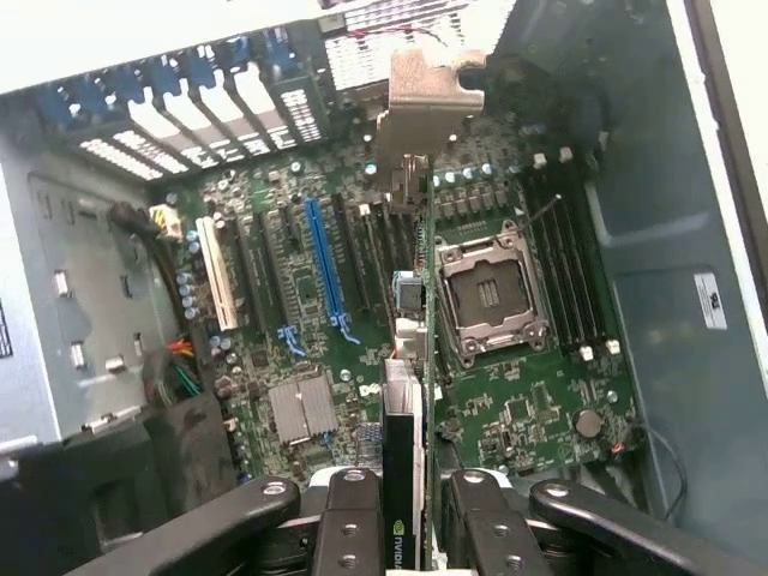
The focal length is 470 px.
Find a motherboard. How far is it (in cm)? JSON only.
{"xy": [297, 257], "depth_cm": 36.4}
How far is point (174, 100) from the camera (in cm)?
25.7
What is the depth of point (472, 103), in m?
0.116
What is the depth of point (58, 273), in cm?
24.4
